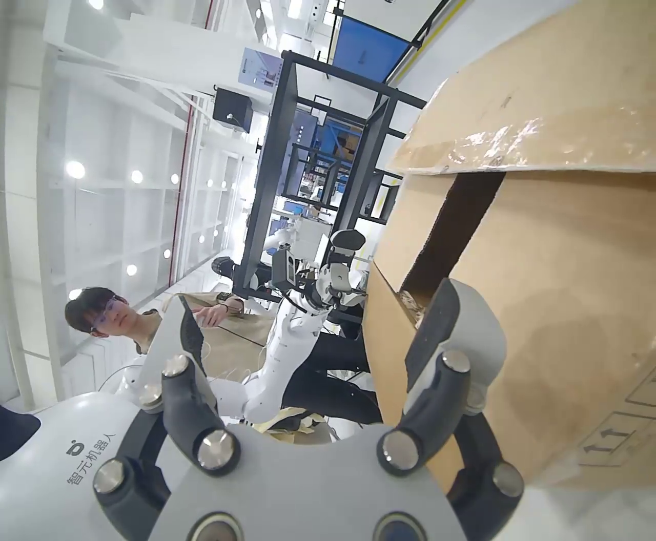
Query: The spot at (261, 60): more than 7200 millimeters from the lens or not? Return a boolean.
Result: False
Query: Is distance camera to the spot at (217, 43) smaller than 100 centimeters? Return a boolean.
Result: False
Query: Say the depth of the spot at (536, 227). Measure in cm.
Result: 12.2 centimeters.
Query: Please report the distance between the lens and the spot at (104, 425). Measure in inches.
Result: 13.8 inches.
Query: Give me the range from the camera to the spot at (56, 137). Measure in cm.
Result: 289.1 centimeters.
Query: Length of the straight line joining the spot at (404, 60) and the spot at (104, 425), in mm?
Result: 4294 millimeters.
